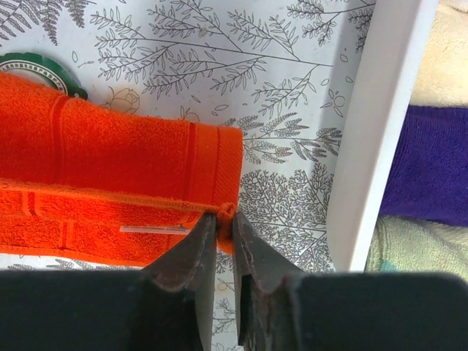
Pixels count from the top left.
left/right distance from the fingertips to the green round label seen at [37, 69]
Roughly is fine. Answer: left by 115mm
Is the orange towel seen at [46, 170] less than 300mm from the gripper's fingertips? (yes/no) Answer: yes
Distance from the jaw tips to the green round label seen at [37, 69] along the approach axis? Roughly is fine. Answer: 92mm
